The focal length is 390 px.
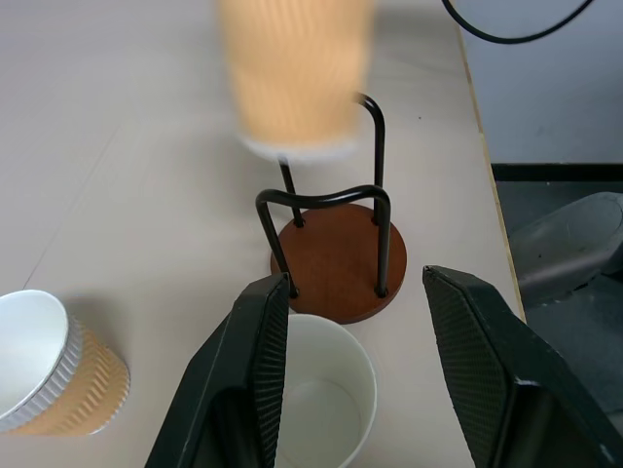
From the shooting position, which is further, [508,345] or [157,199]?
[157,199]

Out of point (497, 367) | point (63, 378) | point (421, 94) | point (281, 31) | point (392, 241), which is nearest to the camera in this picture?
point (497, 367)

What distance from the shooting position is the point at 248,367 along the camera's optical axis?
64mm

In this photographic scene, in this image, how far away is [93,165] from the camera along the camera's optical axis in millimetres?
377

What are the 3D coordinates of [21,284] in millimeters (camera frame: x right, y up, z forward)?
(-241, -40, 315)

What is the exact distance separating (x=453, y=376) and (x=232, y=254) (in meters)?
0.241

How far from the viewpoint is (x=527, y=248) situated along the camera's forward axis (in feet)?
1.560

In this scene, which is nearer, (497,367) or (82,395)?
(497,367)

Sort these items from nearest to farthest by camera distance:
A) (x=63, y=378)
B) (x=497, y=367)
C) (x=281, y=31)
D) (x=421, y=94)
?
1. (x=497, y=367)
2. (x=281, y=31)
3. (x=63, y=378)
4. (x=421, y=94)

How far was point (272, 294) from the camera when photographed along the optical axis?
0.275ft

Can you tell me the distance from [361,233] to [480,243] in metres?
0.091

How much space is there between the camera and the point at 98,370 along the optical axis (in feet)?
0.744

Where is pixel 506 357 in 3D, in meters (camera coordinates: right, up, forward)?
(0.032, -0.020, 0.062)

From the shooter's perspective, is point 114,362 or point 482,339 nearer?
point 482,339

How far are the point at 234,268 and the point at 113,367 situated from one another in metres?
0.105

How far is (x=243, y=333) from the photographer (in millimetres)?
71

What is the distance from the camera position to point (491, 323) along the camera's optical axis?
0.226 ft

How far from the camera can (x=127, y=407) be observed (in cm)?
25.6

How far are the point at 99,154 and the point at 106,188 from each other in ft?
0.165

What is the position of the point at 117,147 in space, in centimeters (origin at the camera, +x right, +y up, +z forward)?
(-19.7, 8.9, 38.7)

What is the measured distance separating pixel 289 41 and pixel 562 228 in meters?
0.435

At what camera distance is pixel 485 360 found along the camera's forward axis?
0.218ft

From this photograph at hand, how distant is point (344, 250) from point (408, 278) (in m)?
0.051
